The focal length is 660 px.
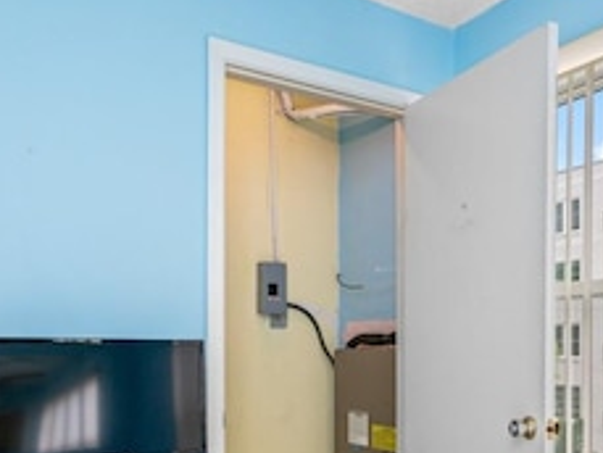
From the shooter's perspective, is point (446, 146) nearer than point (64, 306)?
No

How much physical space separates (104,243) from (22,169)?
0.97 feet

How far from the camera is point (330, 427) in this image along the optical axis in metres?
3.40

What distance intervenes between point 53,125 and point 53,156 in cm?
9

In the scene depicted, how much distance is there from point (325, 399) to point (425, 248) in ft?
4.27

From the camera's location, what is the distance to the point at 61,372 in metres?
1.78

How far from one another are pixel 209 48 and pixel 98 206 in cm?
66

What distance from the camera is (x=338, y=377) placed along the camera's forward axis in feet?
10.9

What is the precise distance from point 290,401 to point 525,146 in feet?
6.34

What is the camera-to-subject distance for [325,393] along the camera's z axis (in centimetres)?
342

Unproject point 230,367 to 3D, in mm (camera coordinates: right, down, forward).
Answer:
(-337, 720, 3247)

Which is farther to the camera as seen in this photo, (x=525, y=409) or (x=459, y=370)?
(x=459, y=370)

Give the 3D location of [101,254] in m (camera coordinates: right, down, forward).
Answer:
(-0.60, 0.11, 2.11)

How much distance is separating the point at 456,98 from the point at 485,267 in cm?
63

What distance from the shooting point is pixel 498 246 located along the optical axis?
6.75 feet

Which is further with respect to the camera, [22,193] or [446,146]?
[446,146]

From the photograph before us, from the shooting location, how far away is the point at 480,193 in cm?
218

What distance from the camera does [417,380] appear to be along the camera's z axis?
96.3 inches

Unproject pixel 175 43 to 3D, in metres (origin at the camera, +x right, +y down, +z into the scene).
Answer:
(-0.39, -0.56, 2.33)

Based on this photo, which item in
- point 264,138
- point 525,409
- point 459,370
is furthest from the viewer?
point 264,138

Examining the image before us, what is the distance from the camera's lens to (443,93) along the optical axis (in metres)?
2.46

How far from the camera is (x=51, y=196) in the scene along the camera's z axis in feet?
6.79

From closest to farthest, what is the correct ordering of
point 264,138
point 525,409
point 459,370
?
point 525,409
point 459,370
point 264,138
